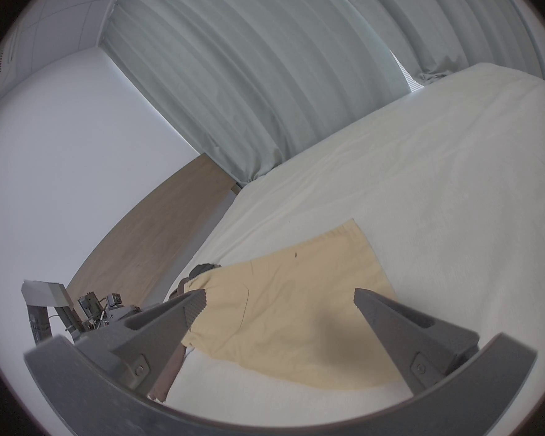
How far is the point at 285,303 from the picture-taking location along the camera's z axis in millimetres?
256

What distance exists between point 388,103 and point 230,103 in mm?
997

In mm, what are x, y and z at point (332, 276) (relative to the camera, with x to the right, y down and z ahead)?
(98, 96, 244)

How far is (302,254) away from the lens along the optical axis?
0.326m

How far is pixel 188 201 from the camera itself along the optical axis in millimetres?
1067

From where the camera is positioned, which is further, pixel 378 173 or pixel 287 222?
pixel 287 222

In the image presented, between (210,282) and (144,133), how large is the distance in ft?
4.404

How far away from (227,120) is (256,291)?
3.754ft

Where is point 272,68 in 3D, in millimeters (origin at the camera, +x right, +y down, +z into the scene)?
(-7, -857, 701)

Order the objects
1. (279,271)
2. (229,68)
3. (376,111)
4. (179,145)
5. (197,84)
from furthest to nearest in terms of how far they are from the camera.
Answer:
1. (179,145)
2. (197,84)
3. (229,68)
4. (376,111)
5. (279,271)

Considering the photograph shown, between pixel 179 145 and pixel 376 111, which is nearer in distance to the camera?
pixel 376 111

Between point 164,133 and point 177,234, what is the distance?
890 mm

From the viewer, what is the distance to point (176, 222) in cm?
96.3

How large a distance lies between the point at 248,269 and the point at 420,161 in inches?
18.28

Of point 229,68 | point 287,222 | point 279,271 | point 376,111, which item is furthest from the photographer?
point 229,68

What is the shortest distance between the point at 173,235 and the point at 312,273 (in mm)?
957

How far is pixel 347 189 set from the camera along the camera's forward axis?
382 millimetres

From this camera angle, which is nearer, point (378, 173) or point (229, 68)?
point (378, 173)

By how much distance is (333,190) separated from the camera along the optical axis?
425 mm

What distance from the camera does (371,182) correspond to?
332 mm

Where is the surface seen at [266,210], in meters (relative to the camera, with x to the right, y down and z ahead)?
(-0.024, -0.030, 0.654)

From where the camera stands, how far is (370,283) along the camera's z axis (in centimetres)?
18.9

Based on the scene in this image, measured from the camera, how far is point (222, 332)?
0.900 feet
